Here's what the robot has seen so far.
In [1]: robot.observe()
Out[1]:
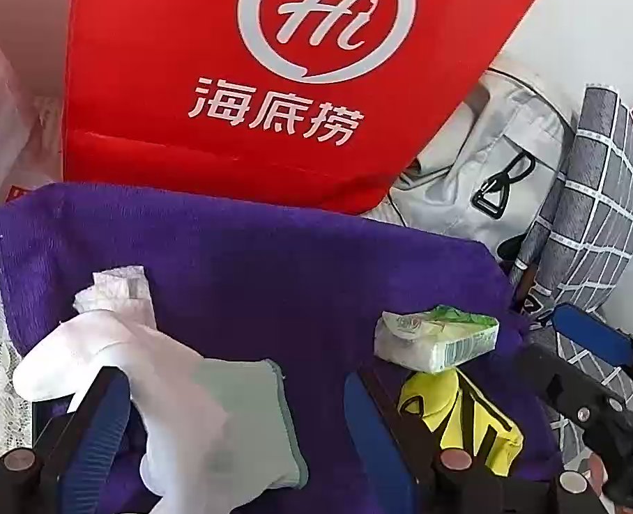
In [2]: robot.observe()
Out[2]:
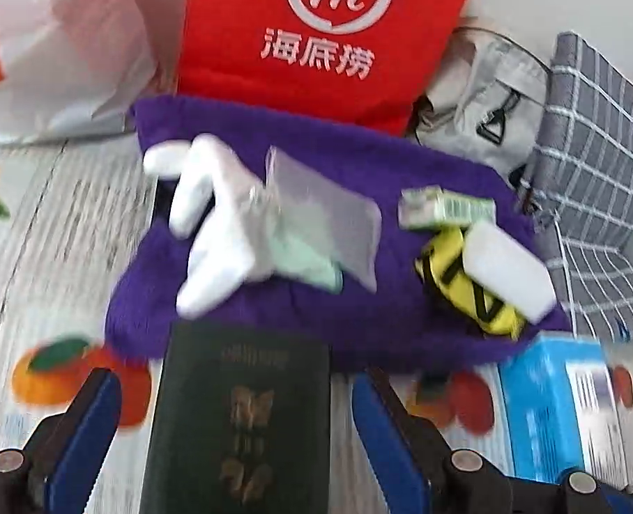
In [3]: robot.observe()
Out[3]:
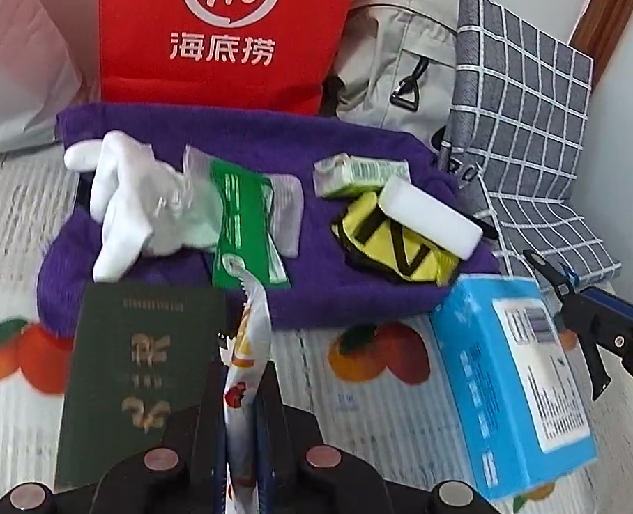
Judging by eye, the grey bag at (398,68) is 439 millimeters from the camera.
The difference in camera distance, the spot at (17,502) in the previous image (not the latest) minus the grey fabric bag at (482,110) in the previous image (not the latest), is -361 millimeters.
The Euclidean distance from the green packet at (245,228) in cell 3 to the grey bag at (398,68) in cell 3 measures 271 millimeters.
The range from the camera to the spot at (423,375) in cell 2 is 292 millimeters.
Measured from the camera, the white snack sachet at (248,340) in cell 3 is 106 millimeters away.
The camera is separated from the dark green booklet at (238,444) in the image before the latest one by 163 millimeters.
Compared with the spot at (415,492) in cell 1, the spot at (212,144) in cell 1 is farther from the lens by 159 millimeters.
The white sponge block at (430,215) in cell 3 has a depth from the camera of 327 millimeters.
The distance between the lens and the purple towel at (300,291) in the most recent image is 273 millimeters.
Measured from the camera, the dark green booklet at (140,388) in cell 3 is 174 millimeters away.
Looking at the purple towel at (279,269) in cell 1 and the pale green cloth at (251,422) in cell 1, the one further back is the purple towel.
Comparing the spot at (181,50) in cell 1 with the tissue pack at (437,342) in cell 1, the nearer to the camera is the spot at (181,50) in cell 1.
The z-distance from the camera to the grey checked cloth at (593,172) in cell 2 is 400 millimeters.
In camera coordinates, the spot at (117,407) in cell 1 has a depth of 97 millimeters.
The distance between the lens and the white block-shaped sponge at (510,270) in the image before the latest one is 306 millimeters.
